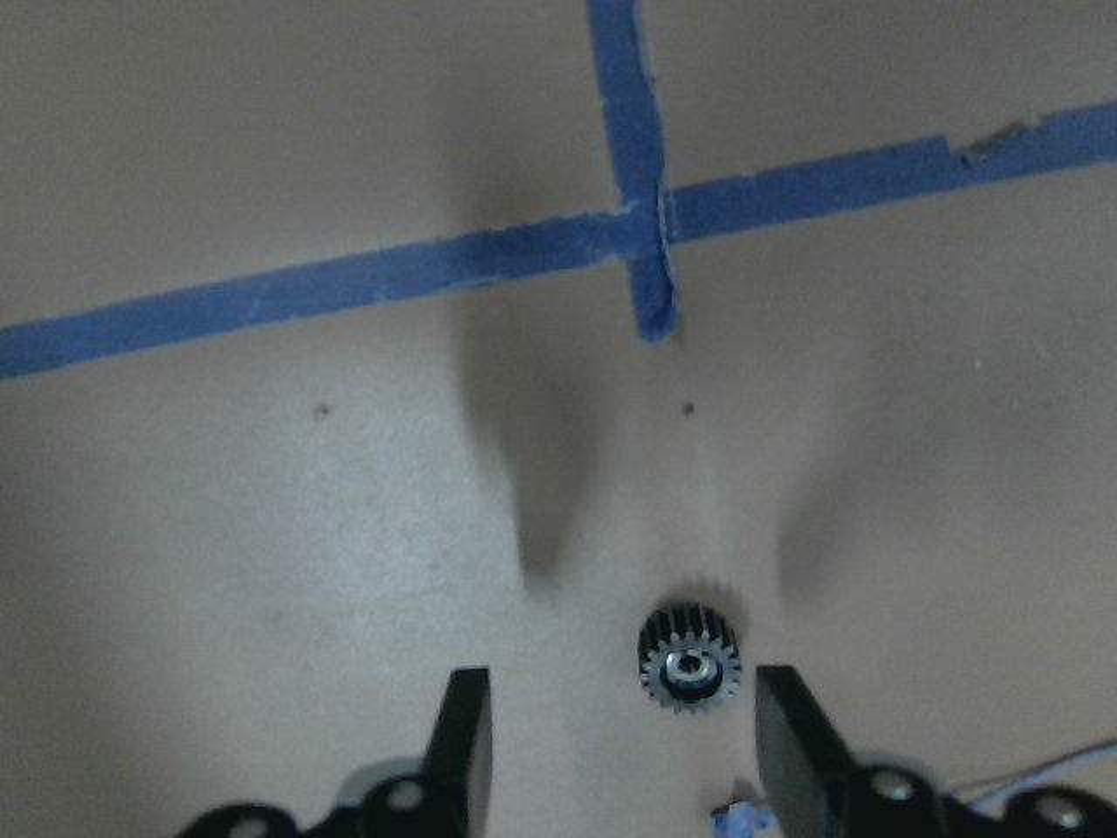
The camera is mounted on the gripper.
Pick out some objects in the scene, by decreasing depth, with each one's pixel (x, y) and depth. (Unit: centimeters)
1. black metal gear: [690, 660]; 17.8 cm
2. blue tape: [632, 121]; 14.7 cm
3. blue tape: [1081, 137]; 14.5 cm

